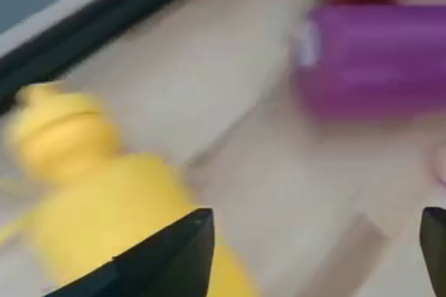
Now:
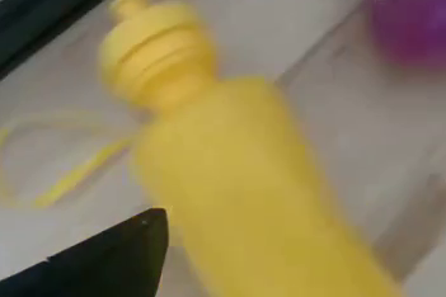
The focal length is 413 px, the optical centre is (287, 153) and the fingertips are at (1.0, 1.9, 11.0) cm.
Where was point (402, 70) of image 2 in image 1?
[323, 126]
